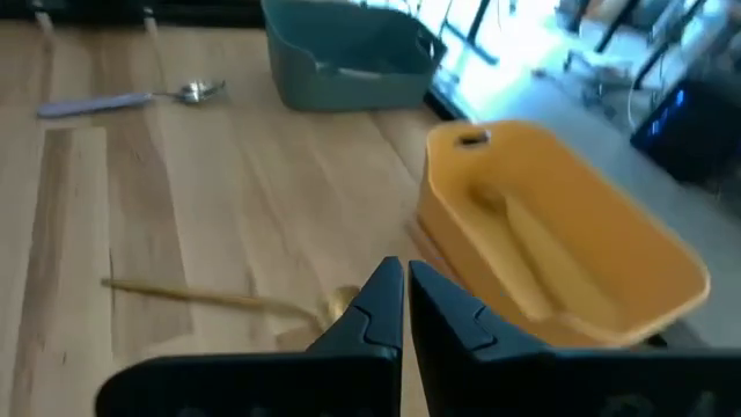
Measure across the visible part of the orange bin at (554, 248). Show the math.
Actual size ≈ 20.1 cm
Edges: (427, 142), (655, 332)
Size in pixels = √((655 − 427)² + (332 − 142)²) = 297 px
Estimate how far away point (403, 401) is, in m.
0.23
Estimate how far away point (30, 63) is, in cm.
38.4
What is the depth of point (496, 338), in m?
0.06
